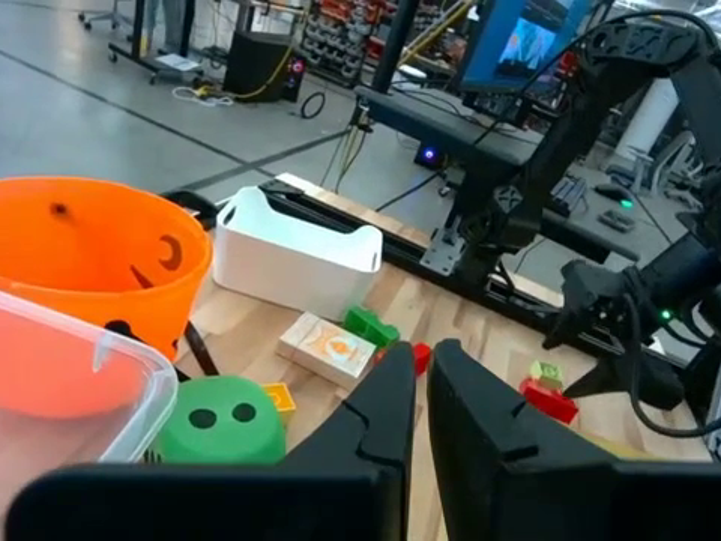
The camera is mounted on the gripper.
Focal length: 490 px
Query: which one is more distant the surface at <202, 42> or the surface at <323, 191>
Result: The surface at <202, 42>
Query: Is the surface at <382, 272> or is the surface at <177, 426> the farther one from the camera?
Result: The surface at <382, 272>
Query: The surface at <69, 304> closer than 62 centimeters to the lens? Return a boolean.
Result: True
Query: which one closer to camera, the surface at <410, 301> or the surface at <523, 81>?
Result: The surface at <410, 301>
